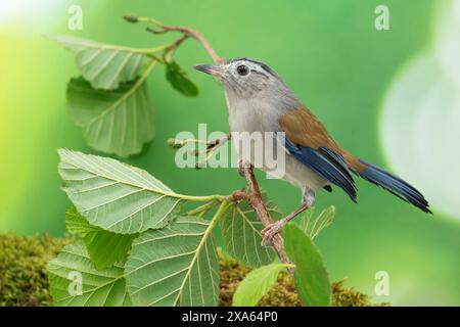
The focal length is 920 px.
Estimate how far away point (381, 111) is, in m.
0.666
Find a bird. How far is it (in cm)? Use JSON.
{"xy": [296, 137], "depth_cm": 48.7}
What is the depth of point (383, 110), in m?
0.665
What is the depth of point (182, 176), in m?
0.705
